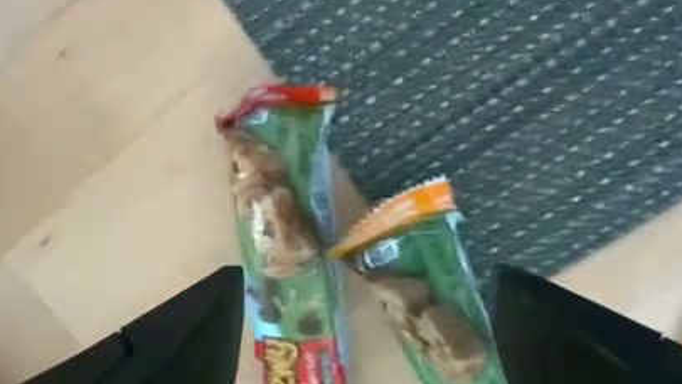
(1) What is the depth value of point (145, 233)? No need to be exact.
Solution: 190 mm or so.
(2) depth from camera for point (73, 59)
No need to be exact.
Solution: Around 178 mm.
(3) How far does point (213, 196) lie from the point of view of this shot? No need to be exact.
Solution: About 190 mm from the camera.
